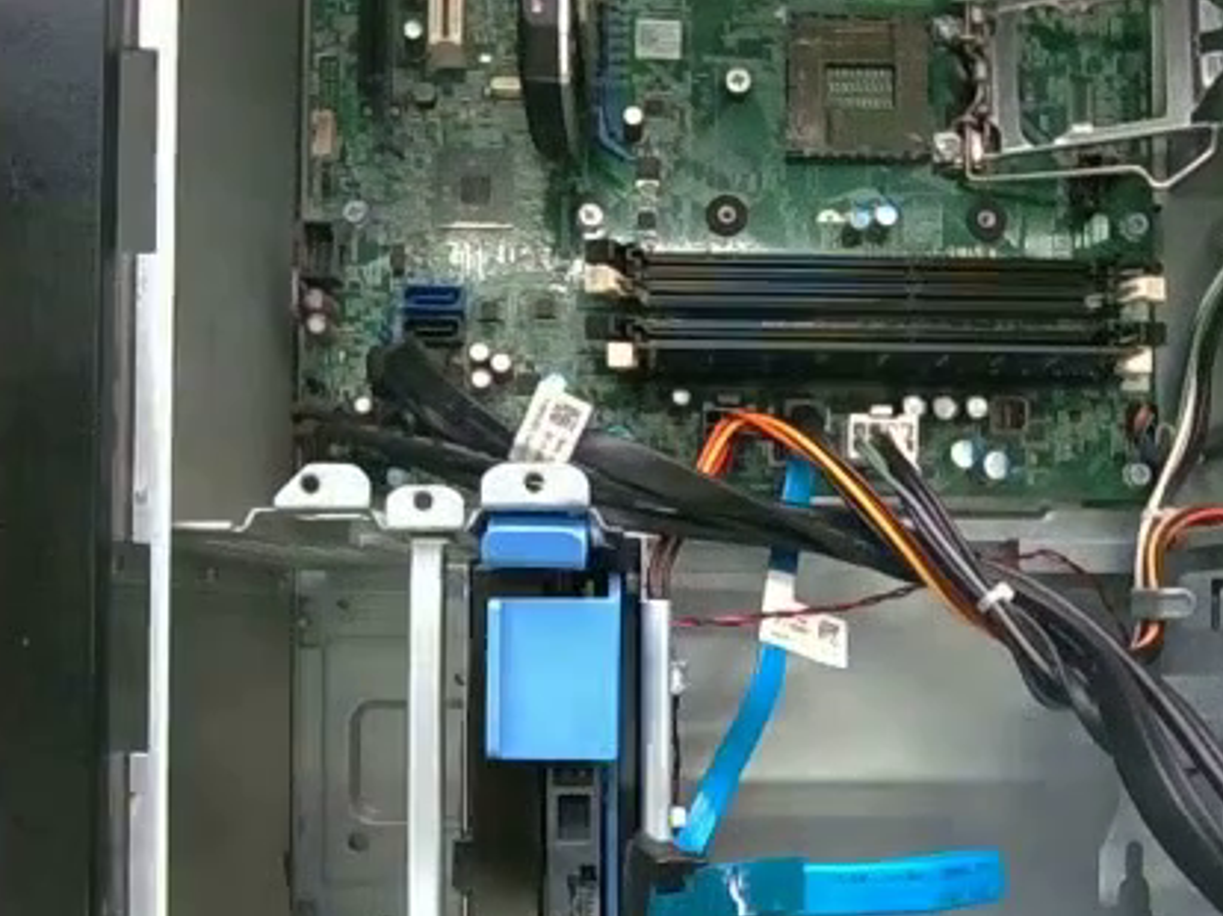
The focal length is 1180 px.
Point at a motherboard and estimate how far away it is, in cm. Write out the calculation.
Pixel: (657, 143)
Edge pixels: (304, 180), (1152, 190)
Apparent span = √((1152 - 304)² + (190 - 180)²) = 848 px
Actual span ≈ 24.4 cm
Depth = focal length × actual span / apparent span = 1180 × 24.4 / 848 = 34.0 cm
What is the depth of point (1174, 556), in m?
0.320
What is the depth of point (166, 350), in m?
0.181
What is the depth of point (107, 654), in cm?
17.6
